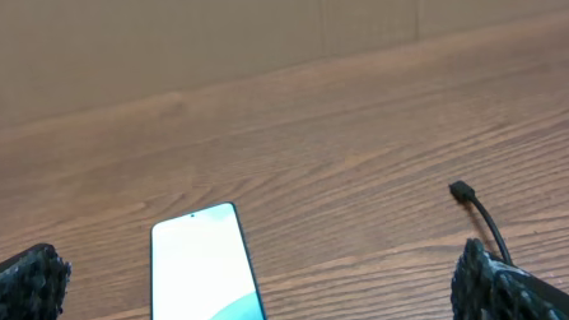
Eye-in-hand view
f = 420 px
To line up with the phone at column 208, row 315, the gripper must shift left.
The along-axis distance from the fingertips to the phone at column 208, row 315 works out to 118 mm.
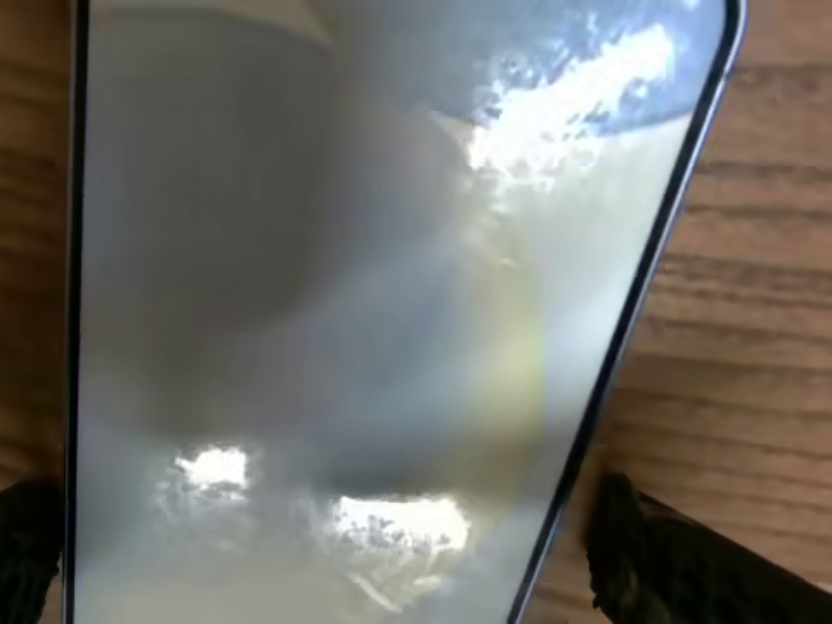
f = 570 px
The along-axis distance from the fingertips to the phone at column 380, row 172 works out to 5 mm.
